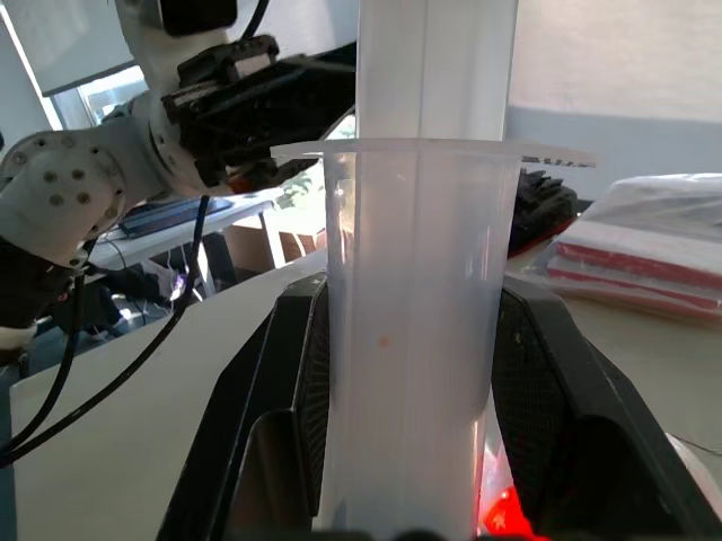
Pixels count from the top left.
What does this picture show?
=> It shows a close-up from a robot's gripper holding a clear, frosted cylinder over a light table, with another robot arm nearby.
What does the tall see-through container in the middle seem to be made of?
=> Translucent plastic
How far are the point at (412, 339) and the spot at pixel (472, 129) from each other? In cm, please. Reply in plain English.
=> Straight-line distance, the point at (412, 339) to the spot at pixel (472, 129): 3.9 cm.
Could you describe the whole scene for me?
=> A translucent cylindrical container with a wide rim stands between two black gripper fingers, with another pale translucent piece rising above it. A white robot arm with black cables reaches in on the left over a pale tabletop. On the right are red and white items in clear wrapping, and a bright window and another table show in the background.
